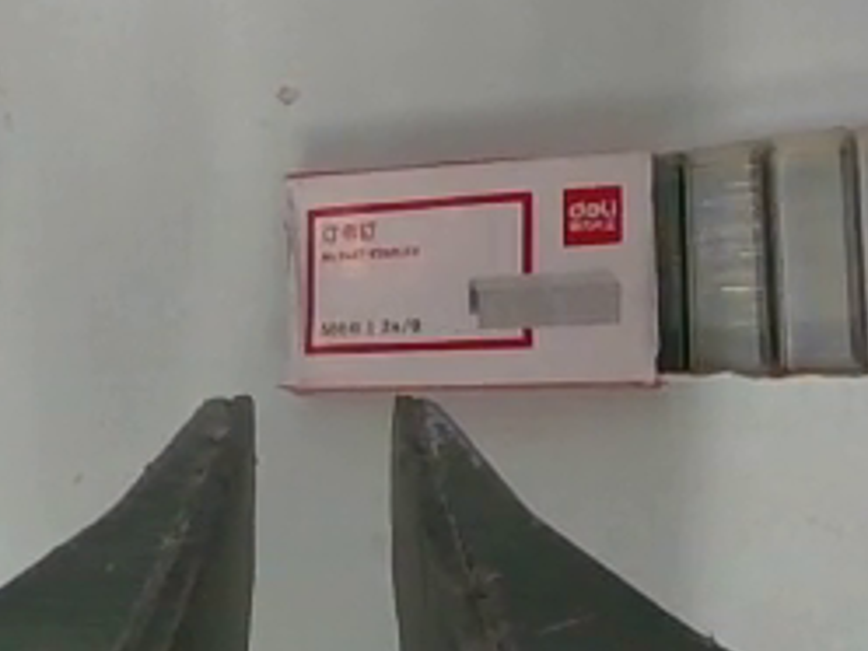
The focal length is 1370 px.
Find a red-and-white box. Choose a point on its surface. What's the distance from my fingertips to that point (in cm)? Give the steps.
Where the fingertips would meet: at (320, 437), depth: about 14.9 cm
Red-and-white box: at (477, 285), depth: about 23.4 cm
Ahead = object depth - fingertip depth = 23.4 - 14.9 = 8.5 cm
Right of the fingertips: about 2.6 cm
Down from the fingertips: about -1.6 cm
Distance = sqrt(ahead^2 + right^2 + down^2) = sqrt(8.5^2 + 2.6^2 + (-1.6)^2) = 9.0 cm
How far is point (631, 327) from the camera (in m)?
0.22
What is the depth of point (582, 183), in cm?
23.0
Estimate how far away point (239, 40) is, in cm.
27.2
